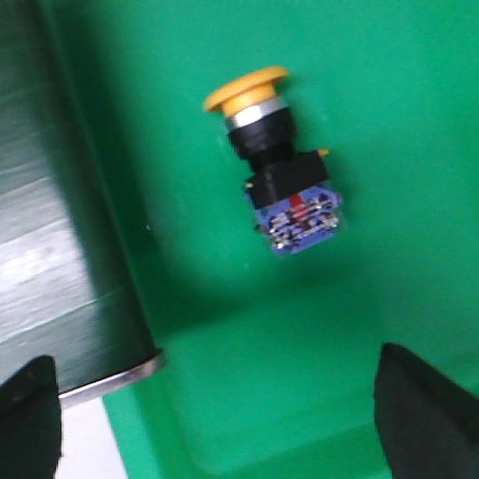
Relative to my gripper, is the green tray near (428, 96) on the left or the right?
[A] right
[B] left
[A]
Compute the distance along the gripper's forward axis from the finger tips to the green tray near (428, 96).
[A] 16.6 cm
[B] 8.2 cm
[A]
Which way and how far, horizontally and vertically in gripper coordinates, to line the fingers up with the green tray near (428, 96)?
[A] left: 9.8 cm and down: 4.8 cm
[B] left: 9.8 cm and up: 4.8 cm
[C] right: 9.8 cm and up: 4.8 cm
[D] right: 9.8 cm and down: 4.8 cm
[C]
